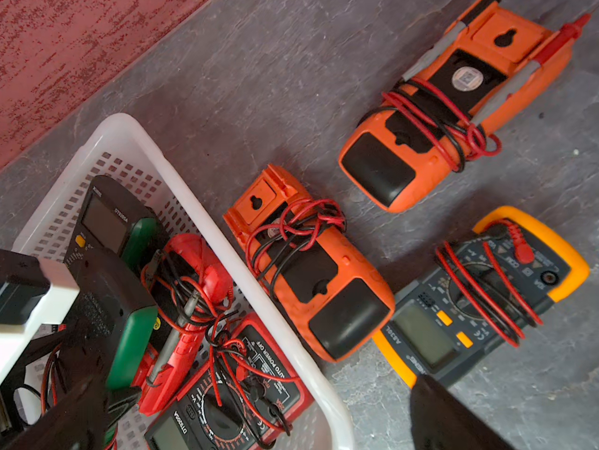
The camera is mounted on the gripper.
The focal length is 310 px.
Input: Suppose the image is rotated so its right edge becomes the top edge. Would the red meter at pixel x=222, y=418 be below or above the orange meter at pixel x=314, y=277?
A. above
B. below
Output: B
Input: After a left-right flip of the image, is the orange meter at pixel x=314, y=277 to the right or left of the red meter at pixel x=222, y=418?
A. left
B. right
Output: A
